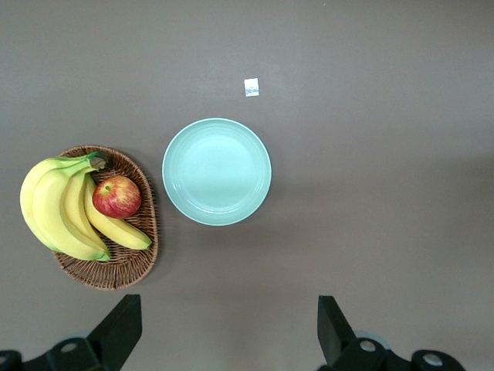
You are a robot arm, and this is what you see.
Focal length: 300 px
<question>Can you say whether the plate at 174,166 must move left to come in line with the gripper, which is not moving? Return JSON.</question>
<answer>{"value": false}</answer>
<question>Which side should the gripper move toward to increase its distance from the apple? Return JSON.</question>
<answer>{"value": "right"}</answer>
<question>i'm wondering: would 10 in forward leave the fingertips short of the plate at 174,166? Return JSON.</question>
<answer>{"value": true}</answer>
